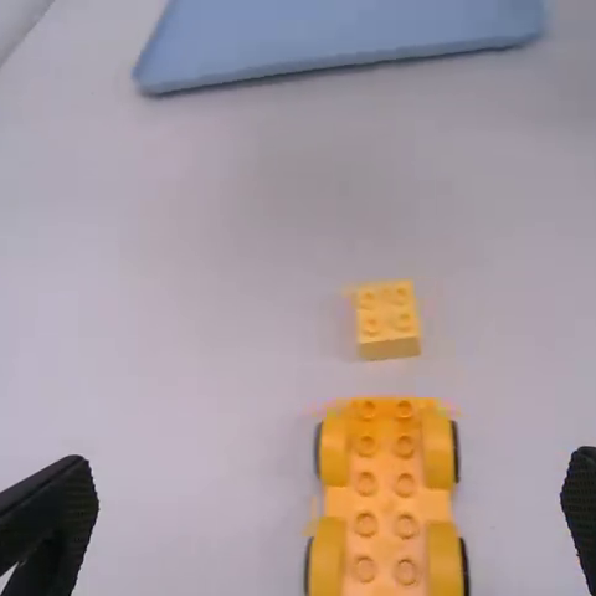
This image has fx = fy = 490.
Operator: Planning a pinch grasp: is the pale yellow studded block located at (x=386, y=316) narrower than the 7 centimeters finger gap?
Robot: yes
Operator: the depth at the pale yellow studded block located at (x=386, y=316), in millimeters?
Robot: Depth: 254 millimeters.
